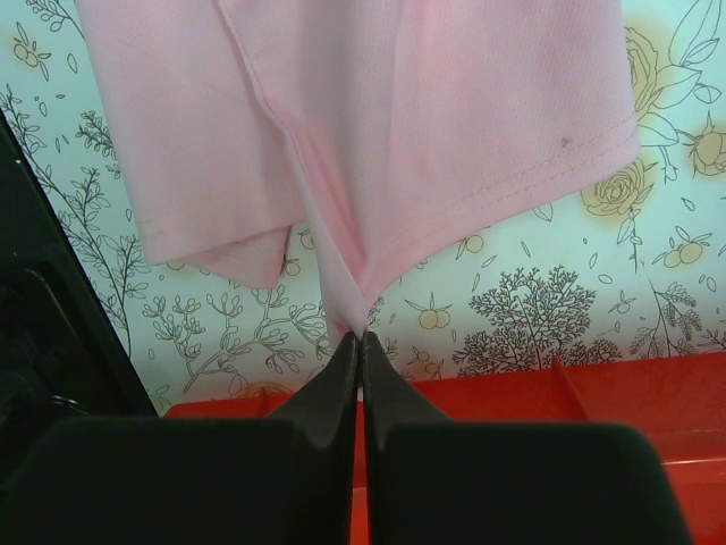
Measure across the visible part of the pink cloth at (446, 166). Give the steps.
True size ≈ 19.3 cm
Edge pixels: (120, 166), (622, 166)
Apparent size = 622 − 120 = 502 px
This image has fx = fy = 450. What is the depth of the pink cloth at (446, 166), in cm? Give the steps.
Depth = focal length × true size / apparent size = 450 × 19.3 / 502 = 17.3 cm
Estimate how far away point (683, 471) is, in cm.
15.3
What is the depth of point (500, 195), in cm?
17.9
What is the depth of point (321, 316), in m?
0.219
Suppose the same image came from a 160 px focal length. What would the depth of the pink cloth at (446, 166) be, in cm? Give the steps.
Depth = focal length × true size / apparent size = 160 × 19.3 / 502 = 6.2 cm
